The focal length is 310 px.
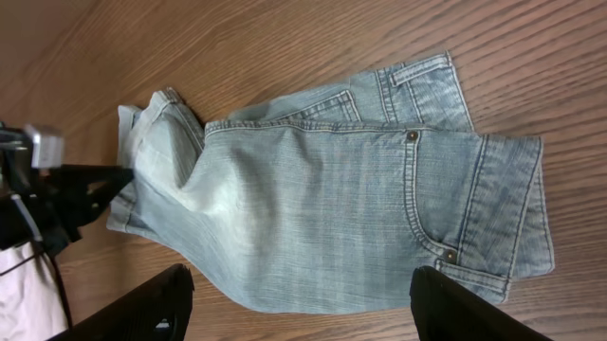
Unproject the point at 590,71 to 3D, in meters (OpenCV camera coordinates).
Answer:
(0.225, -0.076, 0.237)

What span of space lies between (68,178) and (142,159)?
0.266 ft

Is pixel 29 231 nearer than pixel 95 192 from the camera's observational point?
Yes

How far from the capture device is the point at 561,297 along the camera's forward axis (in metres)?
0.256

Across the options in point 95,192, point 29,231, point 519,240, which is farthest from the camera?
point 95,192

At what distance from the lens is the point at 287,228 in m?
0.316

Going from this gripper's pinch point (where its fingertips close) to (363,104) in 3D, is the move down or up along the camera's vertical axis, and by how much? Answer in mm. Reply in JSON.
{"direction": "up", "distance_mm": 97}

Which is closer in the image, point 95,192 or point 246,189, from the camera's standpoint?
point 246,189

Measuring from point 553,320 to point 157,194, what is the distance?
43.5 centimetres

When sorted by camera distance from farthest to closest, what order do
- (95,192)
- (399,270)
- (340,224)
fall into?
(95,192), (340,224), (399,270)

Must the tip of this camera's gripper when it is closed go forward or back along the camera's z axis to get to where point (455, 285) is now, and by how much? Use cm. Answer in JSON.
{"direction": "back", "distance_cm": 1.9}

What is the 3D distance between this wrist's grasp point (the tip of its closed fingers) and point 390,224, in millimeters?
207

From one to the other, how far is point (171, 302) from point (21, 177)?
35.7 cm

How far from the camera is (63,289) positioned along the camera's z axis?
1.894 feet

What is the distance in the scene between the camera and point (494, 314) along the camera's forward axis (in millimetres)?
62

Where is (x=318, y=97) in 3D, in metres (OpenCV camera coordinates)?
(0.018, -0.075, 0.320)

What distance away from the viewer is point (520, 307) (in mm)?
269

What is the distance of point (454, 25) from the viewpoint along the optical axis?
0.896ft

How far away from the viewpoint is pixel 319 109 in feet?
1.057

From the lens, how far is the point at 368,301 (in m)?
0.291

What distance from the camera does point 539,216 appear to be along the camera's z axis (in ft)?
0.780

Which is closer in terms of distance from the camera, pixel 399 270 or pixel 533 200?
pixel 533 200

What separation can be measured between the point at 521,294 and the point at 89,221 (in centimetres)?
47.0

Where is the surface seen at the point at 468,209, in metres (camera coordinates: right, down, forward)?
(0.139, 0.034, 0.254)

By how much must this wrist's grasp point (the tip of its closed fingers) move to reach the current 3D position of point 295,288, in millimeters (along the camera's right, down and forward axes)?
(-5, 89, 223)

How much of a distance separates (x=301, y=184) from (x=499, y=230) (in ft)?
0.572

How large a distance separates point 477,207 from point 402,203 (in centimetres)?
6.0
